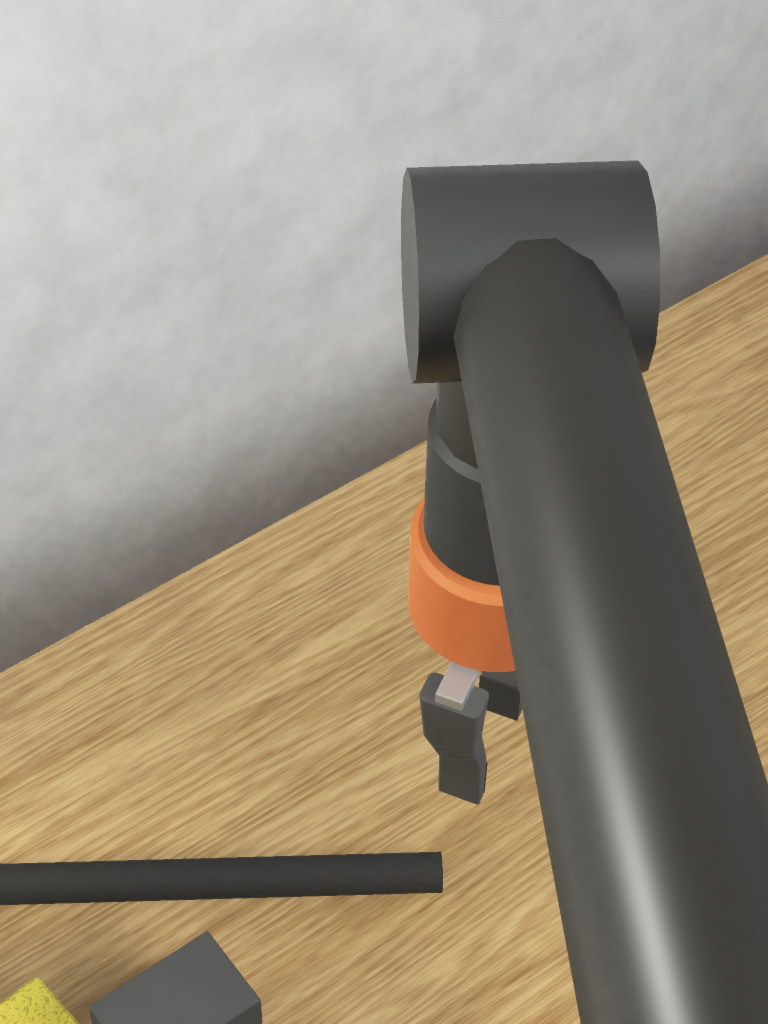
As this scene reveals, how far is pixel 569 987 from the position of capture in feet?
3.852

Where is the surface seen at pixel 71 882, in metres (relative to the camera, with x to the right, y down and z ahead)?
(-0.189, 0.224, 1.187)

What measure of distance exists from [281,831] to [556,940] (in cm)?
18.5

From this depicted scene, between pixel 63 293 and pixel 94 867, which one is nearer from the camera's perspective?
pixel 94 867

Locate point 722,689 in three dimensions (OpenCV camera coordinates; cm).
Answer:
(7.9, 4.1, 45.9)

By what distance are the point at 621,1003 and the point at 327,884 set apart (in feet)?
2.666

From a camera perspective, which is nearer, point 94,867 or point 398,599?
point 94,867

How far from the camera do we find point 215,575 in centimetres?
137.4

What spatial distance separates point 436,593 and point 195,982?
43.4 cm

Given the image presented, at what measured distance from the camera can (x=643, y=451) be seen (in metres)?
0.525

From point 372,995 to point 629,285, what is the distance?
675mm

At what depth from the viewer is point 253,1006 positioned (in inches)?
42.01

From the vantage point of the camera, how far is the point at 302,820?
124.6 cm

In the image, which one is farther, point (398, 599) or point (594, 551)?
point (398, 599)

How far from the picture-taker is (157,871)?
1.191m

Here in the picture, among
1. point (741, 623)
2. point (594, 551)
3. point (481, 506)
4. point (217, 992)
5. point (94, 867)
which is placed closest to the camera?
point (594, 551)

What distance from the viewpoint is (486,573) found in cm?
70.7

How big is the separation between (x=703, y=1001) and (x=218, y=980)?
72.5cm

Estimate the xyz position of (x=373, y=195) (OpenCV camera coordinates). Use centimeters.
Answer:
(-0.8, -25.3, 157.3)

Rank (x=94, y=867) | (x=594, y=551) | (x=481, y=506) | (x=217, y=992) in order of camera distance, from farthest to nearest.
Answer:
(x=94, y=867) → (x=217, y=992) → (x=481, y=506) → (x=594, y=551)

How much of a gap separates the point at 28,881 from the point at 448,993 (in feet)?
0.858

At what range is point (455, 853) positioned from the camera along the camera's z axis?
4.044 feet

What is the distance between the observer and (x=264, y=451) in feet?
5.583
